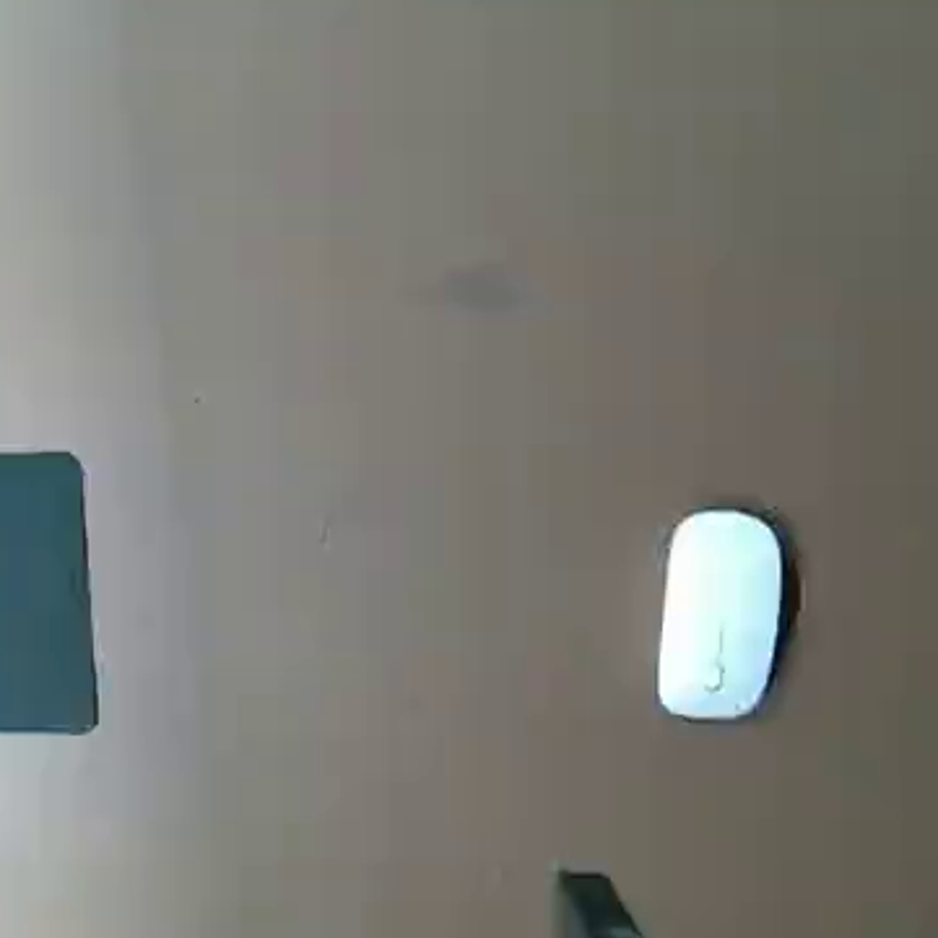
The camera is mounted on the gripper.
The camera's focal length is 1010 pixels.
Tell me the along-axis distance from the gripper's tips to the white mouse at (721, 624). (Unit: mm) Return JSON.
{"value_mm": 364}

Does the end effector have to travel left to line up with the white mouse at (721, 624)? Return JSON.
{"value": false}

